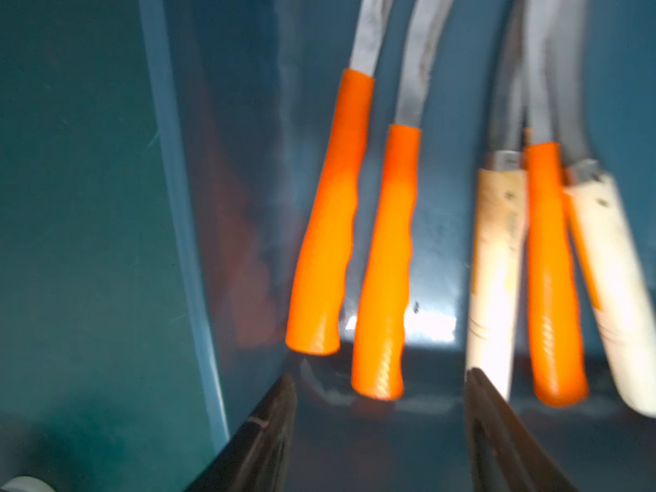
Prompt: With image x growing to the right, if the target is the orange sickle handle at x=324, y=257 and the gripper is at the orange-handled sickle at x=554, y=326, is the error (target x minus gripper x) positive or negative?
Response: negative

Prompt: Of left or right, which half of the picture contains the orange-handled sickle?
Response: right

